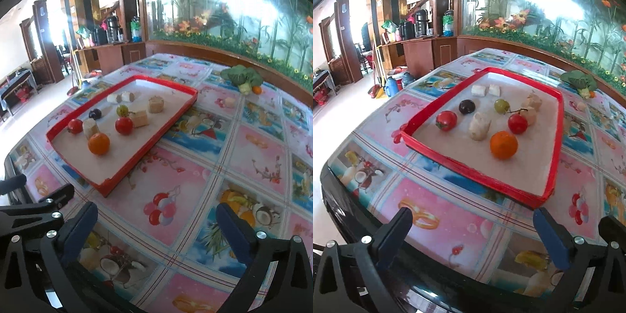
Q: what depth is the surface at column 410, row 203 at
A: 152 millimetres
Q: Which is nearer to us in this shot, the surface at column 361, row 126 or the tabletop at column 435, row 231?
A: the tabletop at column 435, row 231
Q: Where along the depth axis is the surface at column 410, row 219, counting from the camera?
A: 97 millimetres
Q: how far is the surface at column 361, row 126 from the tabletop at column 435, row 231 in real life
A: 234 millimetres
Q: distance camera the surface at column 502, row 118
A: 243 millimetres
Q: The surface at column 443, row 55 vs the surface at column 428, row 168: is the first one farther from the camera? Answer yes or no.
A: yes
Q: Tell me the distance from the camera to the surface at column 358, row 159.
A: 185 millimetres
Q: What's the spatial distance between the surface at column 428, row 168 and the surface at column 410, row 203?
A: 51 millimetres
